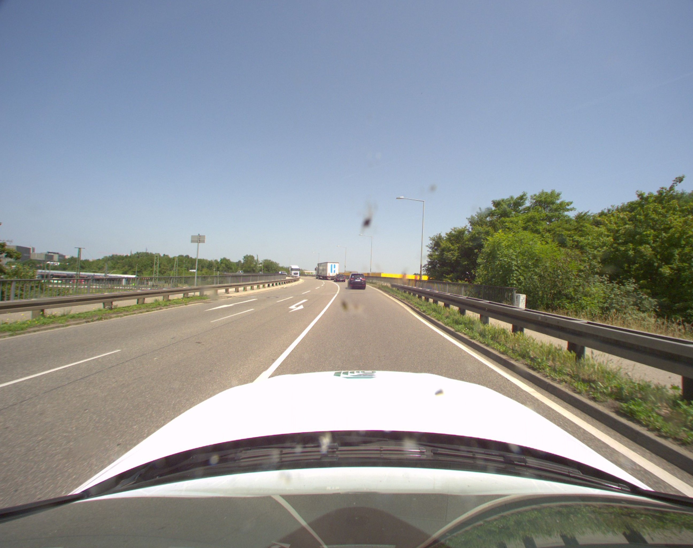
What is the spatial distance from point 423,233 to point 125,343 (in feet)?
74.7

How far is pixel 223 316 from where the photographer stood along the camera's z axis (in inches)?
370

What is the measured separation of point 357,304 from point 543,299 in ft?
24.6

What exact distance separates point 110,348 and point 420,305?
948 cm

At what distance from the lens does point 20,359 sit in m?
4.65

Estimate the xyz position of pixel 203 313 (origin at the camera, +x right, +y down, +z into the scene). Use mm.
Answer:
(-5666, 1558, 9937)

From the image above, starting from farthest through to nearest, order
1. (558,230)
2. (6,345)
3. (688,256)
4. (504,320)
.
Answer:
(558,230), (688,256), (6,345), (504,320)

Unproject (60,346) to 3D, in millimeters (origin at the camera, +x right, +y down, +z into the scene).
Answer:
(-6170, 1544, 5507)

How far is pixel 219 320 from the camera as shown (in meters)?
8.58

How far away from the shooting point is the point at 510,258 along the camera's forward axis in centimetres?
1060

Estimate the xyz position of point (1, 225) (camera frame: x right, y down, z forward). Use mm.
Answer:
(-13591, -1816, 10067)

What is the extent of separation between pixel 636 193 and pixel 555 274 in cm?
623

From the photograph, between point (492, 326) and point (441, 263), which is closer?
point (492, 326)

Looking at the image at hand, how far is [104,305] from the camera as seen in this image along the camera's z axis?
9.49 m

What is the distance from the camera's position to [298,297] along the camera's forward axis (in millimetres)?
17384

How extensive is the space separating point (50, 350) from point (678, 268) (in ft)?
56.5

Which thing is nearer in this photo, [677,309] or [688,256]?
[688,256]

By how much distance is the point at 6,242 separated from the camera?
1100 cm

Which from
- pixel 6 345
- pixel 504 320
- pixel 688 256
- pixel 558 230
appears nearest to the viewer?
pixel 504 320

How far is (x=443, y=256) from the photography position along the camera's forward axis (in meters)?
22.6

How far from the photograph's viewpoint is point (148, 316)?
30.3 ft

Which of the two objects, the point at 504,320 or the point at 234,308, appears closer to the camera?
the point at 504,320

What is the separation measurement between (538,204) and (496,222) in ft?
17.7
